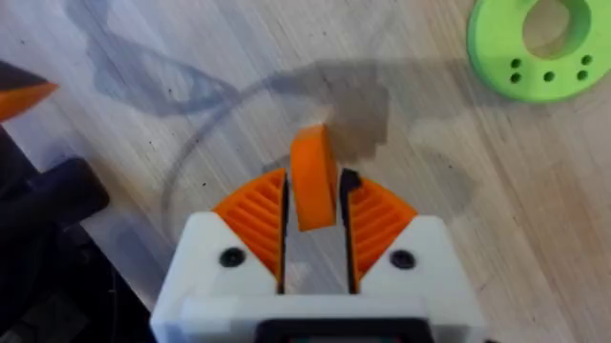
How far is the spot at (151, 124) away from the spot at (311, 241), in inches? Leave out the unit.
6.0
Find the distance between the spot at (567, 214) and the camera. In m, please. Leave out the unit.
0.254
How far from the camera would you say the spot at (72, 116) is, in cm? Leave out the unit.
26.4
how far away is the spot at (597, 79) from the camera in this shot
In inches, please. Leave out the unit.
8.2
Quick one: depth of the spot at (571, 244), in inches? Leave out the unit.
10.3
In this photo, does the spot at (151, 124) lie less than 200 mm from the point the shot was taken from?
No
